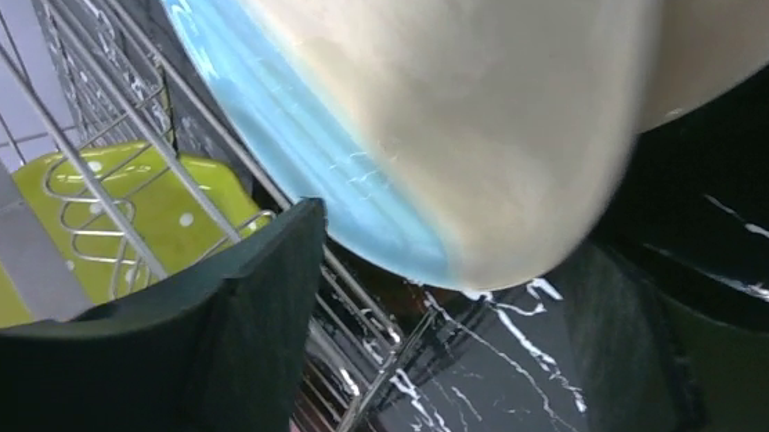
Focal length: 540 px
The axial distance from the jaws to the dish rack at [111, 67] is 0.25 m.
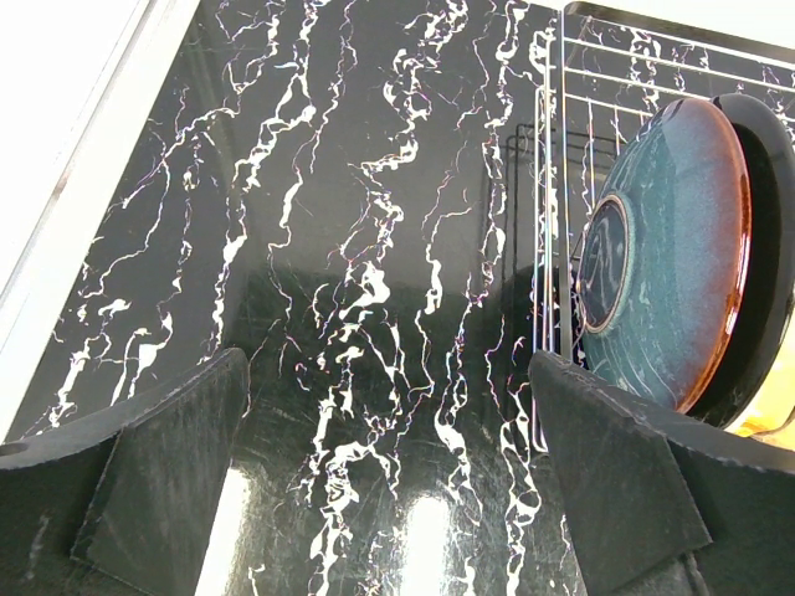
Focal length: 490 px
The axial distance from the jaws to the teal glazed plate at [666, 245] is 0.11 m.
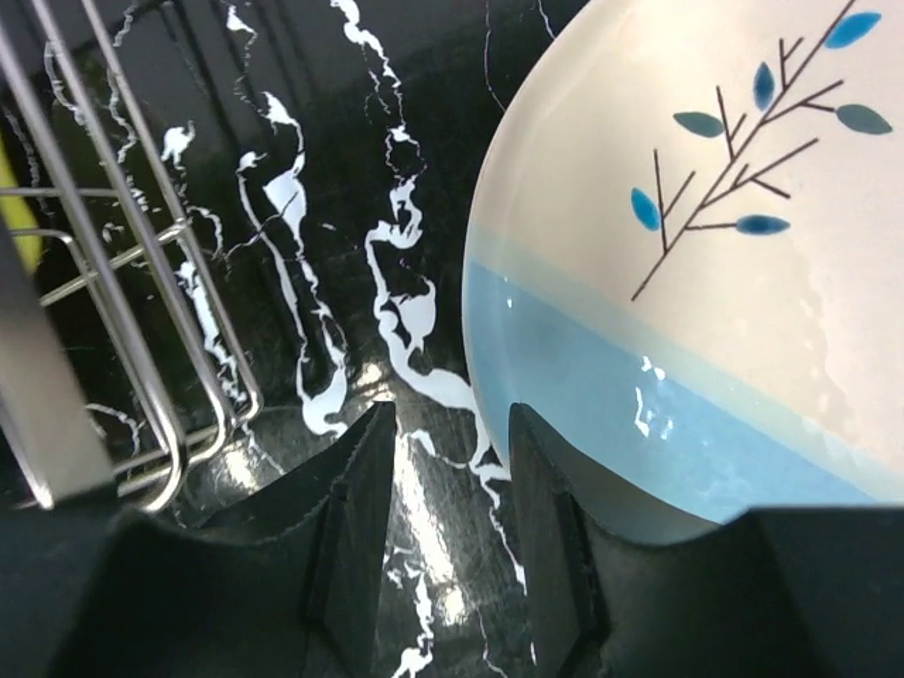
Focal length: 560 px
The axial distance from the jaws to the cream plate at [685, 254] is 0.04 m.
